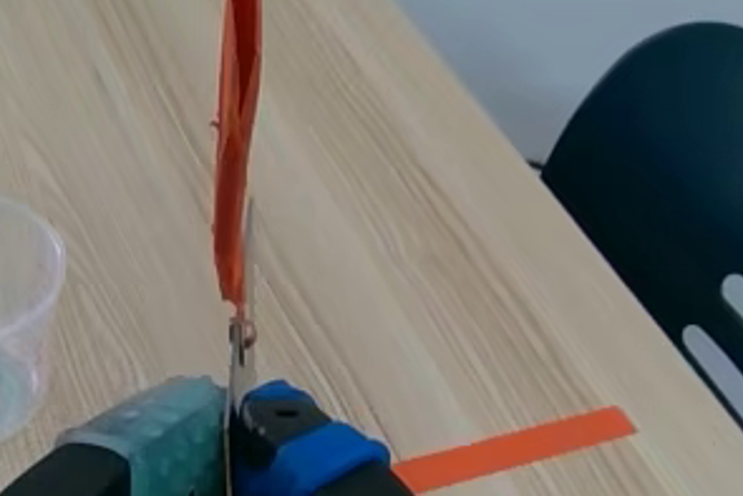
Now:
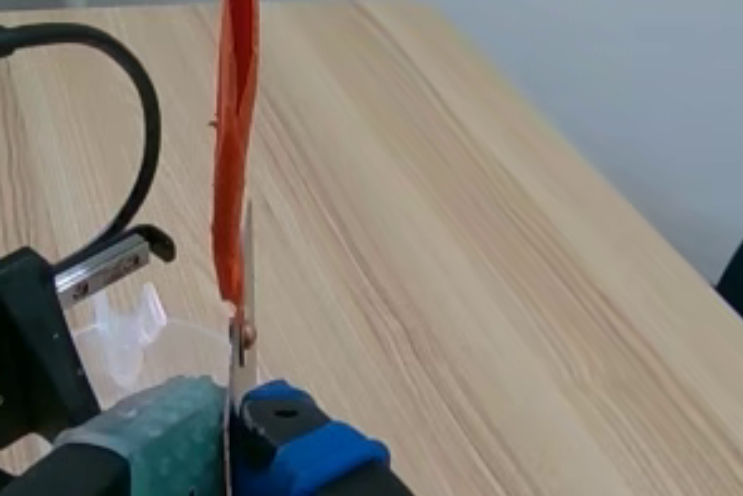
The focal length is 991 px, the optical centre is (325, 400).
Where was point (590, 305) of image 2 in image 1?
[412, 183]
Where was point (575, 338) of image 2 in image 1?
[394, 215]
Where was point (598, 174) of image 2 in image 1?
[432, 52]
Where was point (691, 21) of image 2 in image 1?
out of view
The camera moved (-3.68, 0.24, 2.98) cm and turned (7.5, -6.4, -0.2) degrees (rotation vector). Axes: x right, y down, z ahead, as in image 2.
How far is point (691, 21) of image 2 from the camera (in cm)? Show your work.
Match in image 1: out of view, so can't triangulate
Depth ≈ 100.8 cm
